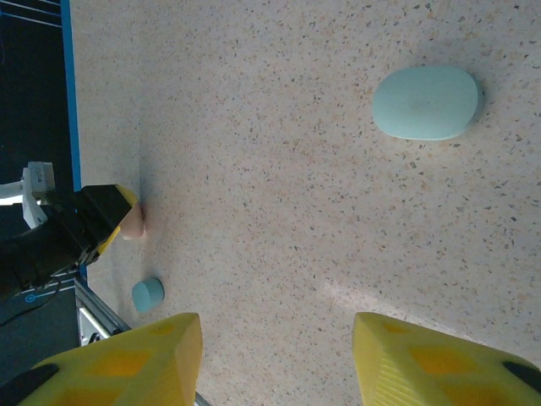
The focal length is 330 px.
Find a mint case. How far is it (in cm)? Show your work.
Position in the image: (424, 103)
Endpoints: (371, 103), (479, 103)
Size in pixels = 479 − 371 = 108 px
True size ≈ 5.9 cm
Depth = focal length × true size / size in pixels = 330 × 5.9 / 108 = 18.0 cm
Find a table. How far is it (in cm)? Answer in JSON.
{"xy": [254, 127], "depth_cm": 31.2}
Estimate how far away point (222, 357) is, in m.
0.396
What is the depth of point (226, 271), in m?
0.369
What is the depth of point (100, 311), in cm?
65.6
